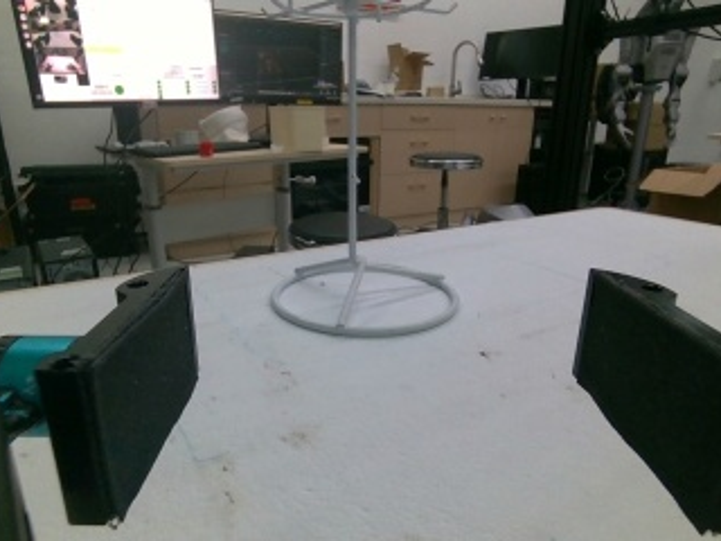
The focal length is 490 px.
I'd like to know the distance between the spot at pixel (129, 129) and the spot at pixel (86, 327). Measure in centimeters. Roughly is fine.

153

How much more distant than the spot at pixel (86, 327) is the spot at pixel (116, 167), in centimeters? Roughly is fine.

214

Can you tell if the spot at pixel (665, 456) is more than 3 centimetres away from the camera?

Yes.

